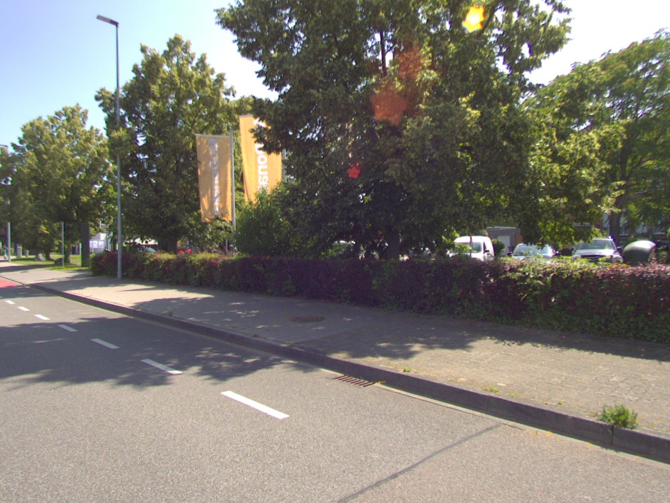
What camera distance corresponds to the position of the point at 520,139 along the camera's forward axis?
9.44 m

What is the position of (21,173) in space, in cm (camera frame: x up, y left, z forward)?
(479, 2004, 2906)

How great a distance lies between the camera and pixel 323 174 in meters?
10.4

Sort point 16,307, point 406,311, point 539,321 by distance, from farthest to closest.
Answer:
point 16,307 → point 406,311 → point 539,321

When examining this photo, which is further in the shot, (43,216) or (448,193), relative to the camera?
(43,216)

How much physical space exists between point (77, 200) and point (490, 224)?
31.3 m

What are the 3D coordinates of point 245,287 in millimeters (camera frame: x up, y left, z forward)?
(-957, 2430, 12731)

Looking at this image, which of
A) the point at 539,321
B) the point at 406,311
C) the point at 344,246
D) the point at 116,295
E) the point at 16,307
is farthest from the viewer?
the point at 344,246

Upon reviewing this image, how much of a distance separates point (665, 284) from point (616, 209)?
4.79 m

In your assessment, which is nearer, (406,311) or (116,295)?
(406,311)

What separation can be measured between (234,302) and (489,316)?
555 centimetres

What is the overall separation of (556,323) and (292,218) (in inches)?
291

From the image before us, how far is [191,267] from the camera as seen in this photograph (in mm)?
14709

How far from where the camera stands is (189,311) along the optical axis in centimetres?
962

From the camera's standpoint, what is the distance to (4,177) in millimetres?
29196

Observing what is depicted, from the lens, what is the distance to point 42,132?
3023 centimetres

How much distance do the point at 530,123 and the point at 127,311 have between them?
9198 millimetres

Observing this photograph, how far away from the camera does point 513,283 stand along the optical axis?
7.44m

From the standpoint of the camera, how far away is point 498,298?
7664 mm

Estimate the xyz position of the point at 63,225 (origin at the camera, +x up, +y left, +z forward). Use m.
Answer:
(1.74, 18.80, 31.75)

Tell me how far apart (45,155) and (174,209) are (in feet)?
68.6

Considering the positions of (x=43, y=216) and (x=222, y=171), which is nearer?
(x=222, y=171)

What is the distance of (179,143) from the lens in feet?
59.6
